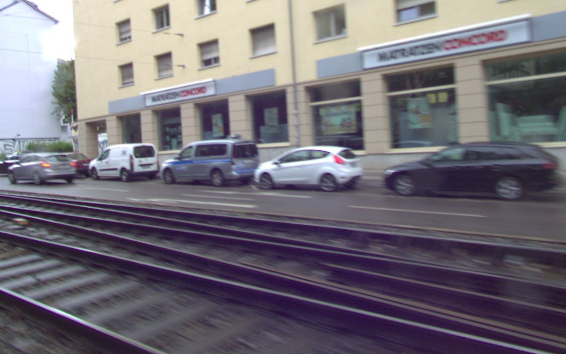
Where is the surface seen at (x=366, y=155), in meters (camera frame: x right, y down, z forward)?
(3.44, -0.91, 20.40)

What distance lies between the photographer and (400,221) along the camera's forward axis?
811 cm

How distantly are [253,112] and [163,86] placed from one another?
6.60 meters

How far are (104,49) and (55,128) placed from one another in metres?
32.7

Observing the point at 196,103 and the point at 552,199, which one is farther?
the point at 196,103

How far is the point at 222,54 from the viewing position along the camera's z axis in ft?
80.6

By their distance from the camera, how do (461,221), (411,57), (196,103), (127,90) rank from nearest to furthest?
(461,221) → (411,57) → (196,103) → (127,90)

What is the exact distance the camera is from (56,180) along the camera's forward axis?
20.4m

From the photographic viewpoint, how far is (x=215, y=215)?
9365 millimetres

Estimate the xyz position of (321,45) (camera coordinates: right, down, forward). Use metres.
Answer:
(1.70, -5.66, 21.18)

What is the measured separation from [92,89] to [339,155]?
22.7 metres

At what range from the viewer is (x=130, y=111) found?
2949 cm

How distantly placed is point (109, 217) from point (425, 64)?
13.5 m

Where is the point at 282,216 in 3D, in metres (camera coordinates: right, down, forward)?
(-0.04, 0.74, 9.45)

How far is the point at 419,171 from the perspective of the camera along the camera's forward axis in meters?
14.0

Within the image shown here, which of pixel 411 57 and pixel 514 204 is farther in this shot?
pixel 411 57

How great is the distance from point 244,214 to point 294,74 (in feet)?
46.4

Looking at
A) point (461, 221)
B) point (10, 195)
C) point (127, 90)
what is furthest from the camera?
point (127, 90)

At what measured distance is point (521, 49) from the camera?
54.9 ft

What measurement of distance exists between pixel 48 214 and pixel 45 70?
5504 cm

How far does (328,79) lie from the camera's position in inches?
828

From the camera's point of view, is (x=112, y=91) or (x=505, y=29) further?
(x=112, y=91)

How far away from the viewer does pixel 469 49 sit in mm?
17630
